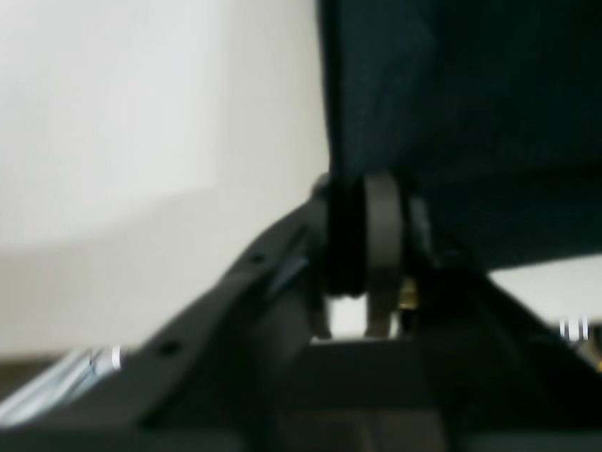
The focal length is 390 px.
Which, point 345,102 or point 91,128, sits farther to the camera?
point 91,128

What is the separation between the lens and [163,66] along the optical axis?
0.464 ft

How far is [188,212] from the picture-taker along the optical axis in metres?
0.153

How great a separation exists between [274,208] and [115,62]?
7.6 centimetres

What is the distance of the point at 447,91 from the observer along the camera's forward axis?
11.3 cm

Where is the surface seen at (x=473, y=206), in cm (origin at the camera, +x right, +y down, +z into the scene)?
(5.8, -0.6, 12.3)

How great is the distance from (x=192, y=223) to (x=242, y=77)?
2.24 inches

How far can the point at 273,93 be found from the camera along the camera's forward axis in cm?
13.2

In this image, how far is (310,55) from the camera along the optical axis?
125 mm

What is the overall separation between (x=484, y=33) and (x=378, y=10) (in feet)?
0.108

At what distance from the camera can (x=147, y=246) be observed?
0.163 metres

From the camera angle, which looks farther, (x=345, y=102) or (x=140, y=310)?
(x=140, y=310)

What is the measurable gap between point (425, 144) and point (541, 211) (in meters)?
0.046

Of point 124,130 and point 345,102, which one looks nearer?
point 345,102

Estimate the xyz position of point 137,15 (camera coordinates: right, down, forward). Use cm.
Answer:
(-5.5, -7.2, 14.0)

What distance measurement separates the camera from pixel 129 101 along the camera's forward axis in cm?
14.9

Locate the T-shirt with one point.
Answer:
(539,68)

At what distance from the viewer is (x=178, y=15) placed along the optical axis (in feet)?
0.444
